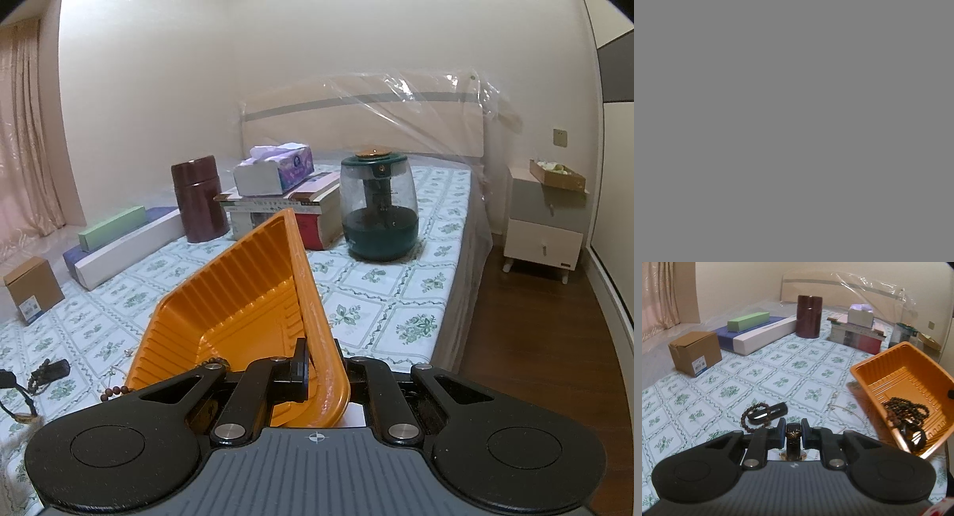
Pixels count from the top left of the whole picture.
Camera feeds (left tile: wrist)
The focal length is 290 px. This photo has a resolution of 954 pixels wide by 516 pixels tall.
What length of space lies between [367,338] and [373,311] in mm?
48

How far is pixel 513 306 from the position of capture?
3.466 ft

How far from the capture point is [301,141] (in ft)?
5.622

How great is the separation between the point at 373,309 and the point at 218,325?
193 millimetres

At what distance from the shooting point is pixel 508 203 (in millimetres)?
1153

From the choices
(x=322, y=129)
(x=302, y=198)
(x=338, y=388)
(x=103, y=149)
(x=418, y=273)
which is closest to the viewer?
(x=338, y=388)

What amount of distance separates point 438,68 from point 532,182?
0.782m

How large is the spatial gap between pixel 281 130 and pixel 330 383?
1.945m

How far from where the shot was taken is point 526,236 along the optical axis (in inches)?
43.35

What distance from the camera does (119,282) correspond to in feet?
1.713

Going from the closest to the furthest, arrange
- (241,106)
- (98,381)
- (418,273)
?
1. (98,381)
2. (418,273)
3. (241,106)

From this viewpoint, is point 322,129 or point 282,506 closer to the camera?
point 282,506

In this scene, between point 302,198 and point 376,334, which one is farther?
point 302,198

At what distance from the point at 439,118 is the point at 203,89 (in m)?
1.433

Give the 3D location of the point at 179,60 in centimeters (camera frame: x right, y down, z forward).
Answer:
(-82.9, -129.5, 130.5)

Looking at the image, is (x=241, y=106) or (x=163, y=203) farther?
(x=241, y=106)

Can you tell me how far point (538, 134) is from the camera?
1.085 m

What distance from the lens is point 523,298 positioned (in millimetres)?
1083

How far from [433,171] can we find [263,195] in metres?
0.798

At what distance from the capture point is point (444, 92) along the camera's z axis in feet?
3.935

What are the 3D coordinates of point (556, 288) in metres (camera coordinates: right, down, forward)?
(1.155, 0.069, 1.077)

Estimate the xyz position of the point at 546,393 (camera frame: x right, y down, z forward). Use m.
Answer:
(0.725, 0.375, 0.667)

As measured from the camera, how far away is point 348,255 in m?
0.488
